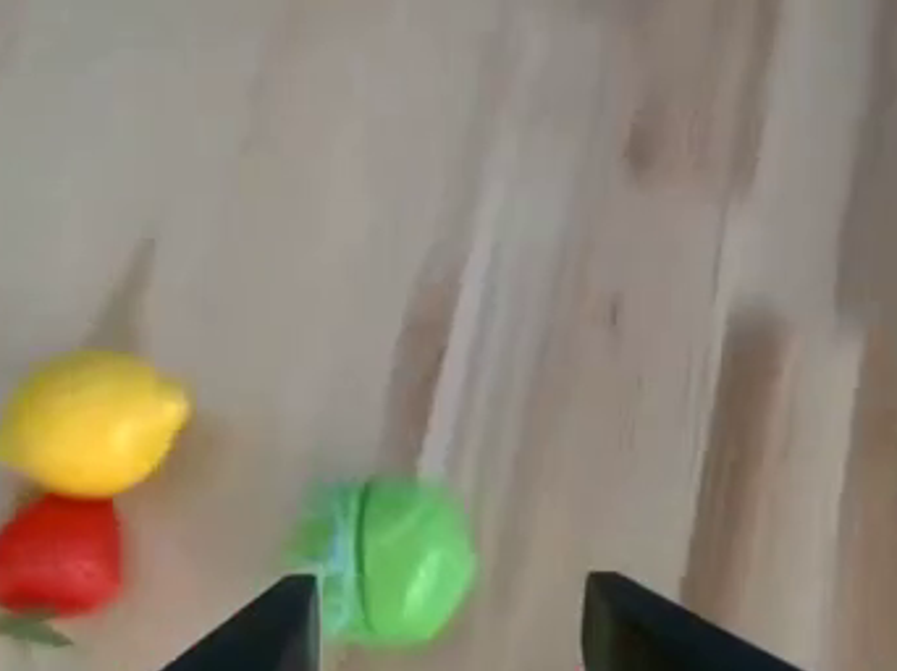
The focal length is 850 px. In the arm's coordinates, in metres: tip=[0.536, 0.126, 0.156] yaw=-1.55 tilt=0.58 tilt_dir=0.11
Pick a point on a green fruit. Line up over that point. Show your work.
Green fruit: pixel (389, 559)
Where the gripper would land: (447, 636)
Error right in the picture ≈ -0.016 m
Error up in the picture ≈ 0.019 m
Picture right, in the arm's axes = (cos(yaw), sin(yaw)) = (cos(-1.55), sin(-1.55)) = (0.021, -1.000)
Picture up, in the arm's axes = (-sin(yaw), cos(yaw)) = (1.000, 0.021)
Move = error right × picture right + error up × picture up = -0.016 × (0.021, -1.000) + 0.019 × (1.000, 0.021) = (0.019, 0.016) m
Target = tip + move = (0.536, 0.126) + (0.019, 0.016) = (0.555, 0.142) m
Length of the move = √(0.019² + 0.016²) = 0.025 m
Lined up to begin with (within 0.02 m)? 0.025 ≥ 0.02, so no
